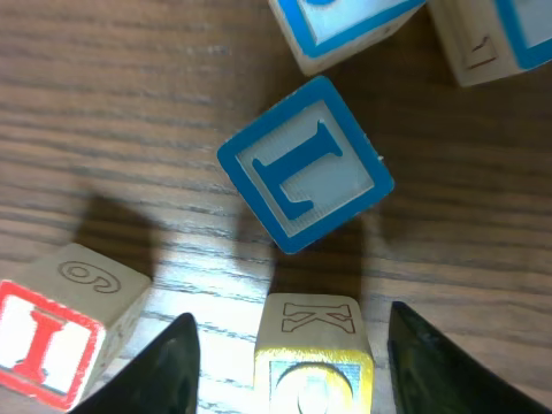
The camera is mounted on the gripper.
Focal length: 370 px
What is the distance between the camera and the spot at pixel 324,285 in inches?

4.7 inches.

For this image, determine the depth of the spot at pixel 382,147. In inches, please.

4.3 inches.

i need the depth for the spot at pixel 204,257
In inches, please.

4.8 inches.

